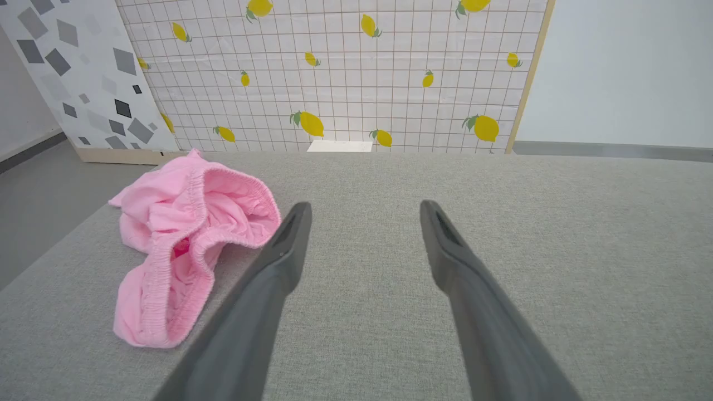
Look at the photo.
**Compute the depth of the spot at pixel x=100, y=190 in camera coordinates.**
It's roughly 948 mm from the lens.

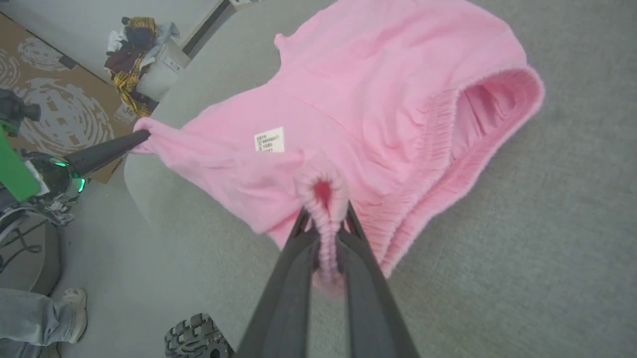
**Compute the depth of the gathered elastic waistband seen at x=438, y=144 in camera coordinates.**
It's roughly 147 mm from the lens.

